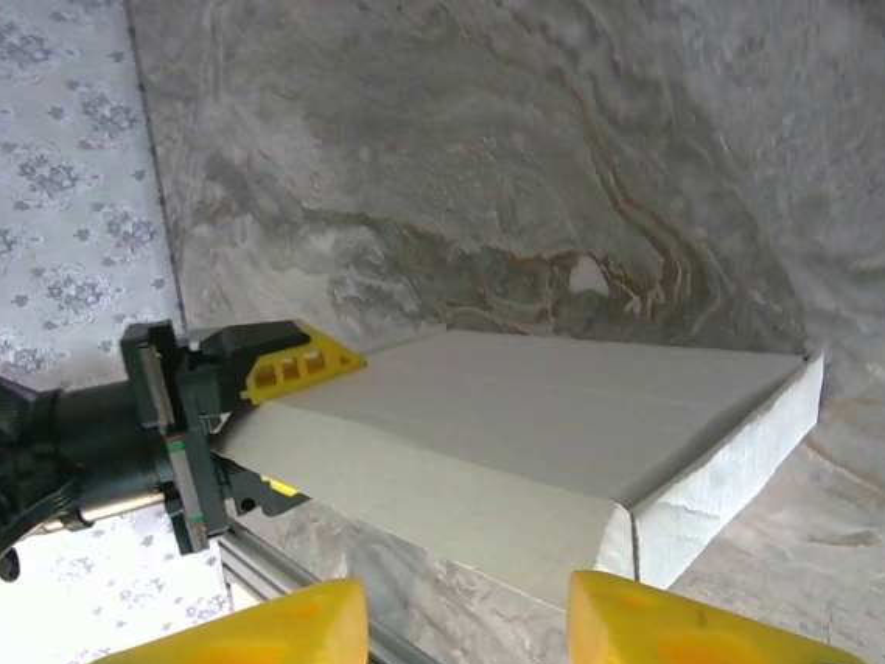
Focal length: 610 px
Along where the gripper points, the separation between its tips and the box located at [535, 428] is 8.9 centimeters.
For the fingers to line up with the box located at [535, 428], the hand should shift 2.2 centimeters to the right.
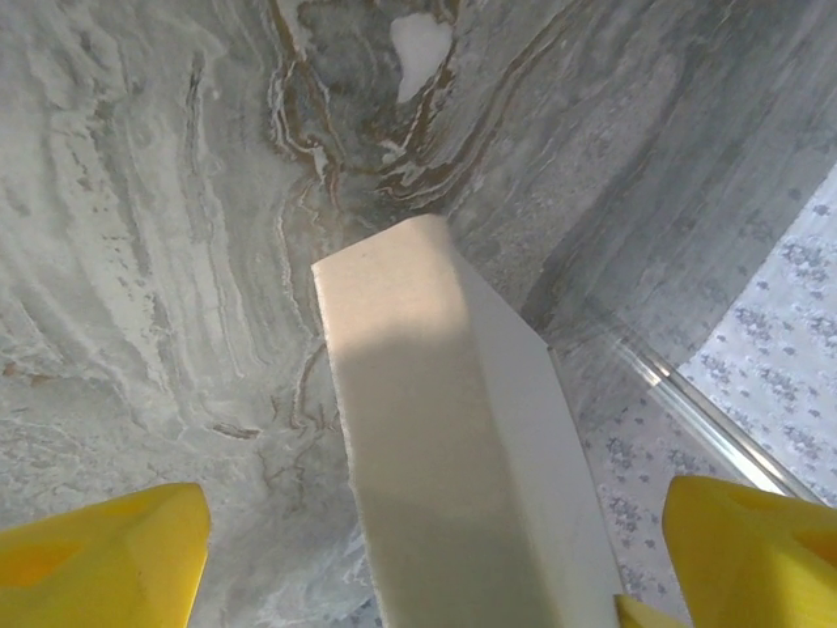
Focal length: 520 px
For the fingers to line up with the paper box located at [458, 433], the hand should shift 0.5 centimeters to the right.
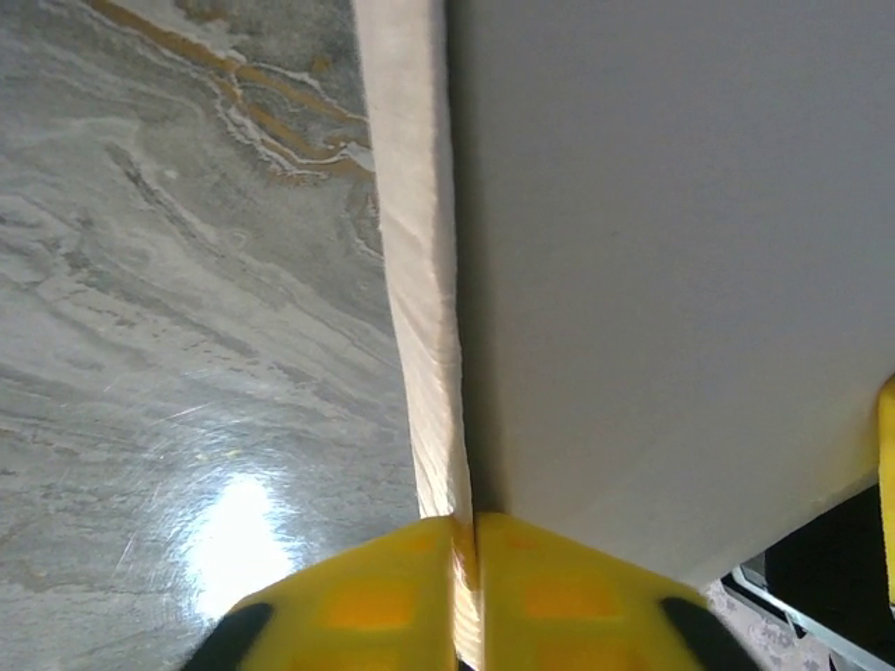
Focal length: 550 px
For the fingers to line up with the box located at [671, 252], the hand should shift 4.2 centimeters to the right.
